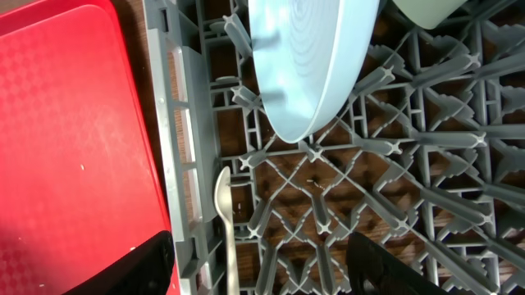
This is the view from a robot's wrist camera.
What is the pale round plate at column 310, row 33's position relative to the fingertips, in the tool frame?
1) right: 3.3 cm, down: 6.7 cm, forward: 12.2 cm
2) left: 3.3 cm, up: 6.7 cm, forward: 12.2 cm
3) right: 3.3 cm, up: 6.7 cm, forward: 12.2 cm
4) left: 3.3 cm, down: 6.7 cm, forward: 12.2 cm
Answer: 3)
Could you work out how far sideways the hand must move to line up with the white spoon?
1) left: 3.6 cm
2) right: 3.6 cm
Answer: 1)
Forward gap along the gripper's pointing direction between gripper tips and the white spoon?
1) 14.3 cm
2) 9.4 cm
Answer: 1)
